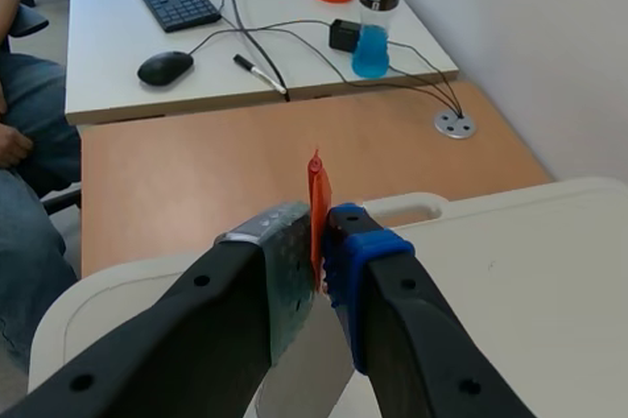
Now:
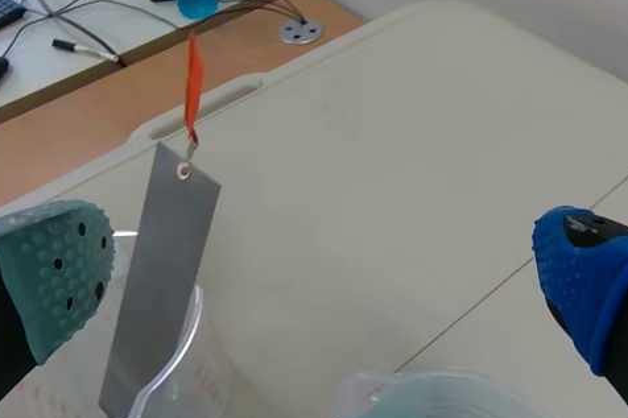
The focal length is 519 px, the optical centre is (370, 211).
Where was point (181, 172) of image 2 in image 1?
hidden
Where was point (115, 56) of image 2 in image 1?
[284, 88]
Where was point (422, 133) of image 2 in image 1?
[580, 325]
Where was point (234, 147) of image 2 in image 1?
hidden
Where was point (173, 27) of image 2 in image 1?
[341, 78]
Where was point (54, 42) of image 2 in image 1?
[236, 57]
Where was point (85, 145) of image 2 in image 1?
[233, 165]
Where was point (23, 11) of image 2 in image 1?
[218, 17]
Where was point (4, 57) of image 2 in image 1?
[191, 55]
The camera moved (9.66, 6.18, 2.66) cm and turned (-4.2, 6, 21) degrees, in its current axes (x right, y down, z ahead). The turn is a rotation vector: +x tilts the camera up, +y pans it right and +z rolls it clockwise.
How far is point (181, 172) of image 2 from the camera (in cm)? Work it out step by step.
In image 1: hidden, so can't triangulate
Depth by eye ≈ 21.2 cm
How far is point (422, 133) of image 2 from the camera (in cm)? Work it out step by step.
In image 1: (580, 325)
Lens distortion: small
Corrected for the turn = (580, 325) rotated by (4.2, -6, -21) degrees = (537, 214)
Shift in x = 537 - 422 = 115 px
Pixels from centre = 537 - 370 = 167 px
Depth = (focal length * move right - pixels from centre * move ahead) / shift = (519 * 9.66 - 167 * 2.66) / 115 = (5013.54 - 444.22) / 115 = 4569.32 / 115 = 39.7 cm
